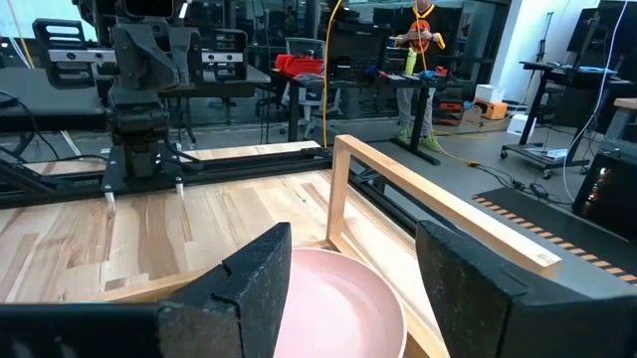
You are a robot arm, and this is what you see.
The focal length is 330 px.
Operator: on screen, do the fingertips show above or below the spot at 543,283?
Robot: above
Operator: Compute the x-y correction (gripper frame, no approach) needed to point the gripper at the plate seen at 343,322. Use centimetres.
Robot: right: 0.6 centimetres, down: 18.2 centimetres
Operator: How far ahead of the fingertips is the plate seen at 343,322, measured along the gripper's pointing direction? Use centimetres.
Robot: 14.8 centimetres
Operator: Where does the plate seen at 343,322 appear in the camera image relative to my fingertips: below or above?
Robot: below
